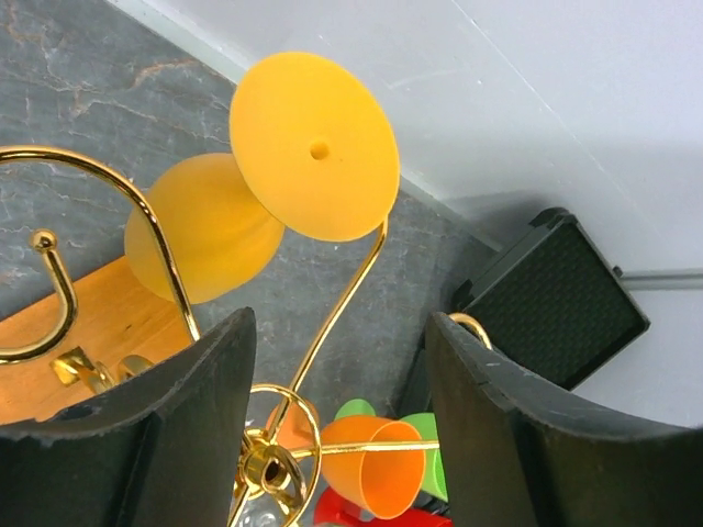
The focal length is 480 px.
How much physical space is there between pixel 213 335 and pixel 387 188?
0.100 meters

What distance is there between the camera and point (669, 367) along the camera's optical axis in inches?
31.38

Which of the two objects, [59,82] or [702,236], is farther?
[702,236]

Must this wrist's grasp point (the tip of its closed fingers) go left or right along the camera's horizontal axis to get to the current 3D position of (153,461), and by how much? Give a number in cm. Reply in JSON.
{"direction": "left", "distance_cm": 2.6}

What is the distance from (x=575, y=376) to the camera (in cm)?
82.0

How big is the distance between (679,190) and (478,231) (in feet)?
0.941

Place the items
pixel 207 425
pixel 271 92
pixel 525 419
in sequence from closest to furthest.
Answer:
pixel 525 419, pixel 207 425, pixel 271 92

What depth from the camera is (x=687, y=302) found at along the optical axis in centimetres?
81.0

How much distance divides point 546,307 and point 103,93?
0.636 meters

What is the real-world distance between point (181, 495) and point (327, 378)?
51.3 centimetres

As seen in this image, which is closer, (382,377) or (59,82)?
(59,82)

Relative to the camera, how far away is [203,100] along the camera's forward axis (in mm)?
501

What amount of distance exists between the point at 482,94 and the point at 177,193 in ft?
1.266

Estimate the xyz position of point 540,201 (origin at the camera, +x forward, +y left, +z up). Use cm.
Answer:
(69.8, -27.8, 9.1)

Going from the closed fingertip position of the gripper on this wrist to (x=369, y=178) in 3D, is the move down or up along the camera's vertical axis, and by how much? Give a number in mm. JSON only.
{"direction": "up", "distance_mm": 53}

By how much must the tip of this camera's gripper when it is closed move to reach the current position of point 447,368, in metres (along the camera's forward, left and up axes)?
(-0.033, -0.027, -0.007)

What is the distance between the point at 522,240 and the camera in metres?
0.657

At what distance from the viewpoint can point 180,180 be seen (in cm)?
23.6

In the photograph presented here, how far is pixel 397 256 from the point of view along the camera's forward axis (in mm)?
675

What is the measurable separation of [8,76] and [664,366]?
3.197ft

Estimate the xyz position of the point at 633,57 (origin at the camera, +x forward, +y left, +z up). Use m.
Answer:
(0.420, -0.250, 0.183)

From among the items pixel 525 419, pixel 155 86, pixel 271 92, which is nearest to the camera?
pixel 525 419

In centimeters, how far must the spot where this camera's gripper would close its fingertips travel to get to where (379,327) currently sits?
50.2

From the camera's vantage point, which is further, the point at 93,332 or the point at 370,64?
the point at 370,64

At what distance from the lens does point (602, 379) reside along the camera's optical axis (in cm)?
86.7

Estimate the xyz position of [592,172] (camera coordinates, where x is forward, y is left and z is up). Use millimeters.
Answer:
(601, -305, 115)

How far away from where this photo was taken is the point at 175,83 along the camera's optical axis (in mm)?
482
